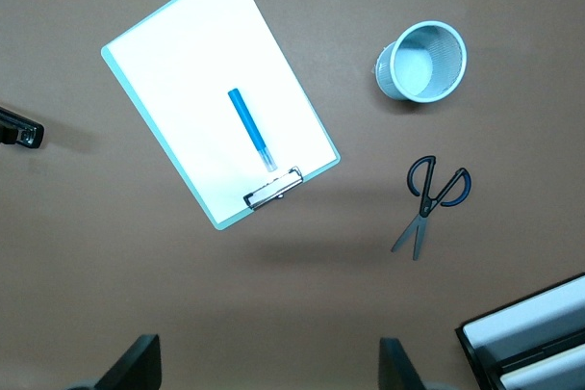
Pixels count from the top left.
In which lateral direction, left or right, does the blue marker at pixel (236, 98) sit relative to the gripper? Left.
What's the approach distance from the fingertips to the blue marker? 383 millimeters.
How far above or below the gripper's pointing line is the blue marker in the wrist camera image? 176 millimeters up.
